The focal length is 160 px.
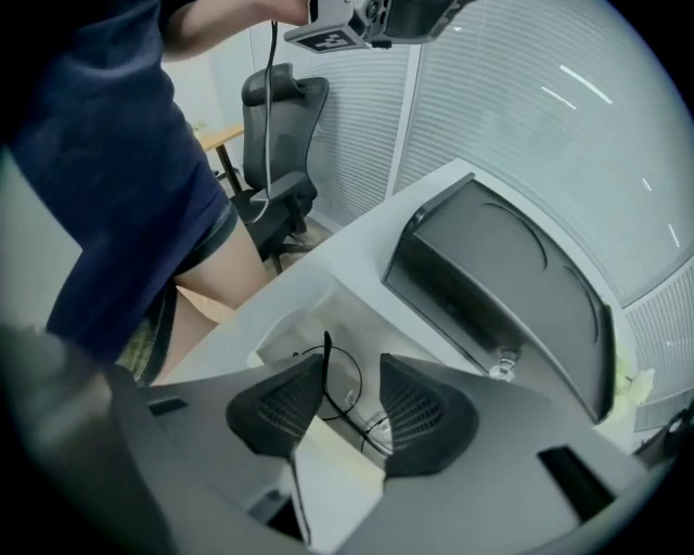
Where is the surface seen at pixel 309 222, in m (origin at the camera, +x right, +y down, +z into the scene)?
(-0.319, -0.429, 1.270)

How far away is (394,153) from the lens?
54.6cm

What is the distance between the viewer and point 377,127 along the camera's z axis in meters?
0.519

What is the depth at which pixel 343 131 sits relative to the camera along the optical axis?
0.620 metres

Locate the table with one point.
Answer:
(358, 253)

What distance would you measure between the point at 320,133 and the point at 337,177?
0.254 metres

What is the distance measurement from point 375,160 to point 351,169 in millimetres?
157

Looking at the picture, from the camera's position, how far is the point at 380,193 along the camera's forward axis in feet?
2.454

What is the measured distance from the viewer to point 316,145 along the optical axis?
0.768 m

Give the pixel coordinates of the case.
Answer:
(499,294)

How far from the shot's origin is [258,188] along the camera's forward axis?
30.06 inches

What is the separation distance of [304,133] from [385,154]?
35.5cm

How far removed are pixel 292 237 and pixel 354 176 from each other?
1.914 ft

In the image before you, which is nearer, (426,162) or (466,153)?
(466,153)

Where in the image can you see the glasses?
(347, 414)

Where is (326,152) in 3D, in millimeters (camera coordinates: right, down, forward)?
(-120, -671, 762)

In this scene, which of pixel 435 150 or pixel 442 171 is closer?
pixel 442 171

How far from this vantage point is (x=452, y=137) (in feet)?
1.243

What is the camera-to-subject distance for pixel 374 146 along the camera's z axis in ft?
1.945

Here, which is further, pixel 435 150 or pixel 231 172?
pixel 231 172
